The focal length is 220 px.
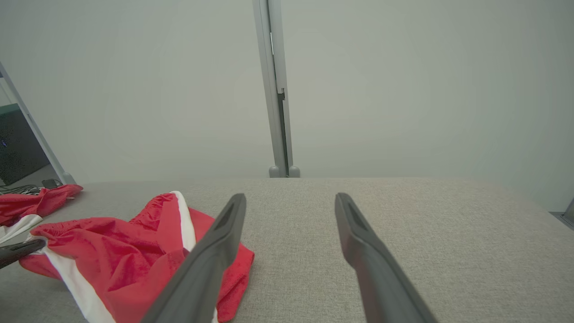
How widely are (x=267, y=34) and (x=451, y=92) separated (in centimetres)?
53.2

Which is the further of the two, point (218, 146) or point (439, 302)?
point (218, 146)

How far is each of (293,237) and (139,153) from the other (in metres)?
0.837

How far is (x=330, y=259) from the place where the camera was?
0.863ft

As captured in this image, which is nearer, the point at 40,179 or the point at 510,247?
the point at 510,247

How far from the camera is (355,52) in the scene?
0.590 m

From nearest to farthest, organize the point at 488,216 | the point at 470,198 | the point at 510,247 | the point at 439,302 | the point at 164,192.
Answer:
the point at 439,302 < the point at 510,247 < the point at 488,216 < the point at 470,198 < the point at 164,192

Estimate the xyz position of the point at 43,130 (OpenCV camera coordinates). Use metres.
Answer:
(-1.009, -0.205, 0.871)

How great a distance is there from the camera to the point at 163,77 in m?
0.702

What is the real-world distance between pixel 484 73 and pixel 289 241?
0.686 meters

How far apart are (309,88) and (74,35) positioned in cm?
77.0

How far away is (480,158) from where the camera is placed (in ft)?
2.212

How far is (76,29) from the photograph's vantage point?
0.659 meters

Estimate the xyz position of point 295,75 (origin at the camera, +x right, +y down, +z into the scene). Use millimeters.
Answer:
(24, -305, 643)

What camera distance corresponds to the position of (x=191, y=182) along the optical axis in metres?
0.498

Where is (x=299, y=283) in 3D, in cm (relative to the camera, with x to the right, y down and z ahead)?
(1.3, 11.3, 23.9)

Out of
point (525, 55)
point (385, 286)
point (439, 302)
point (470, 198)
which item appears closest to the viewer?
point (385, 286)

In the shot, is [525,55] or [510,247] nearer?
[510,247]

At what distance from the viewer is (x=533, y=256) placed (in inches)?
9.49

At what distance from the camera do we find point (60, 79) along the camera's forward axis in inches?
29.50

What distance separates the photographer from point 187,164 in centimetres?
86.0

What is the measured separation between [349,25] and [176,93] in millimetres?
561

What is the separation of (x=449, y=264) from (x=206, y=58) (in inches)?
29.44
